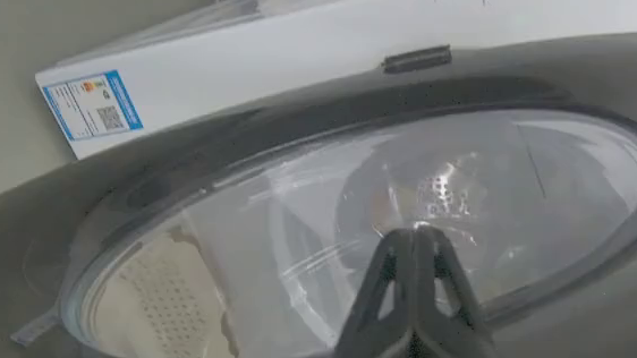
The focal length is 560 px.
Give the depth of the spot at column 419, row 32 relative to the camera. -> Roughly 0.498 meters.
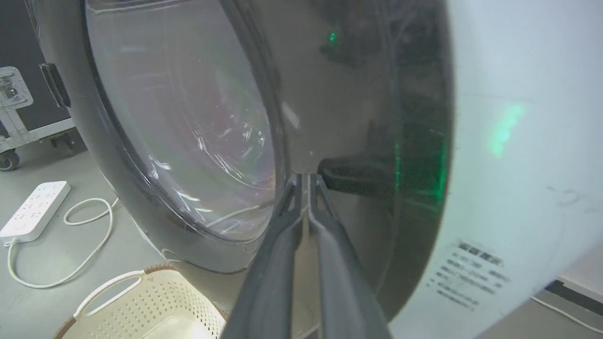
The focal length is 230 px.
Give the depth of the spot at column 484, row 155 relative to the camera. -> Roughly 0.095 meters.
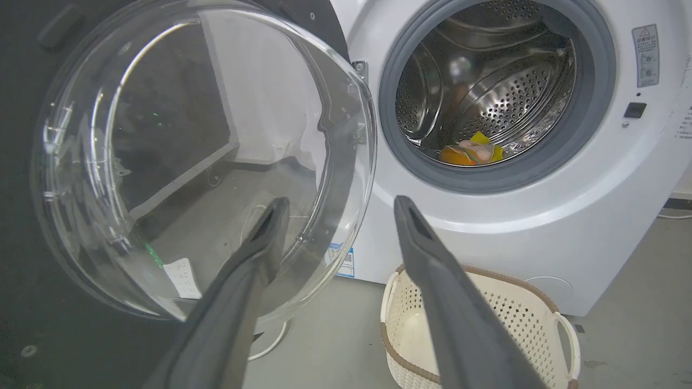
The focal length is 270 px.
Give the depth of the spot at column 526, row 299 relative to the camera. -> Roughly 0.505 meters.
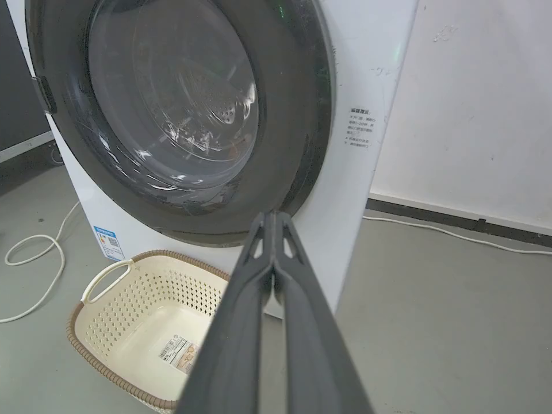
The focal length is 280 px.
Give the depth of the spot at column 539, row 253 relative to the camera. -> Roughly 0.844 meters.
